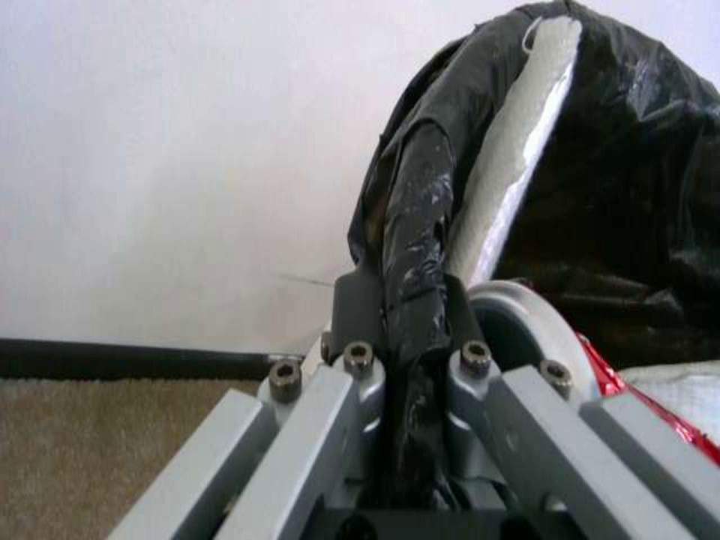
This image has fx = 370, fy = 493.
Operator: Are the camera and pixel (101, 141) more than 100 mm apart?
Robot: yes
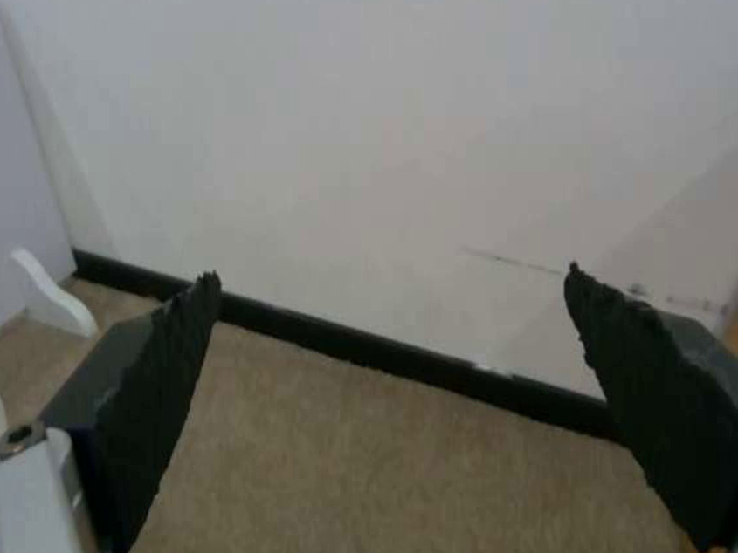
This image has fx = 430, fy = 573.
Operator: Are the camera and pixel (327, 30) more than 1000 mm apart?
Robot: no
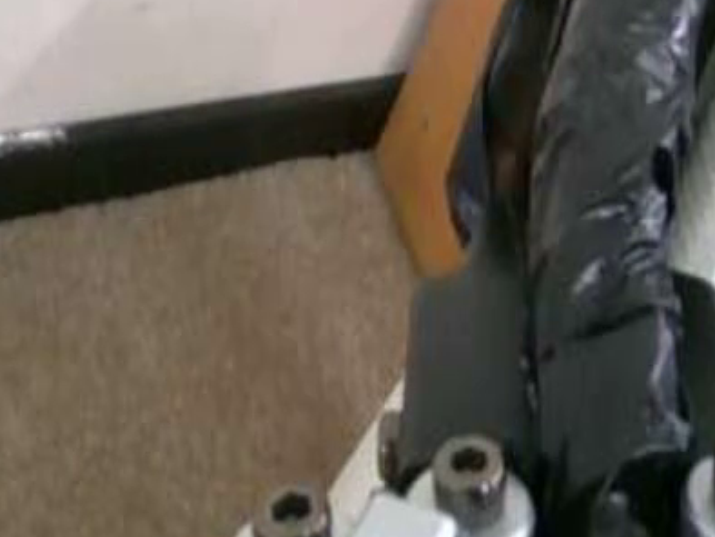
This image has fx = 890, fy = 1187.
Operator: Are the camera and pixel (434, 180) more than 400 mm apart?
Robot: yes
